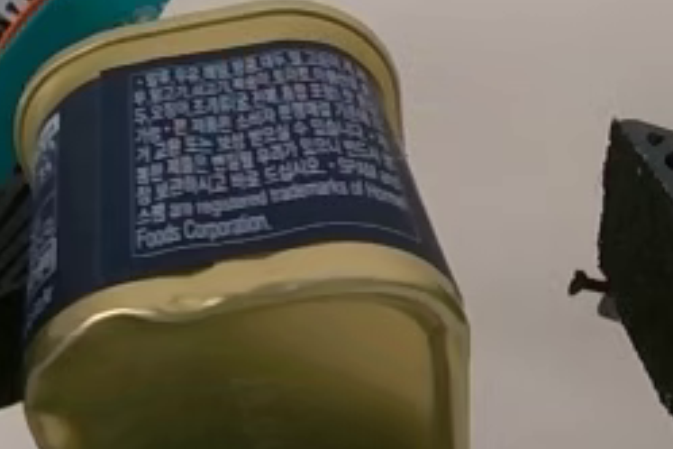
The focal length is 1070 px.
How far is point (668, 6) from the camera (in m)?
0.357
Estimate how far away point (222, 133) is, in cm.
13.2
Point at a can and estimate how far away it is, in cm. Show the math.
Position in the image: (250, 325)
Opposite edges: (28, 312), (460, 298)
Apparent size = sqrt((460 - 28)^2 + (312 - 298)^2) = 432 px
Real size: about 5.0 cm
Depth = focal length * real size / apparent size = 1070 * 5.0 / 432 = 12.4 cm
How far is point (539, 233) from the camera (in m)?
0.343
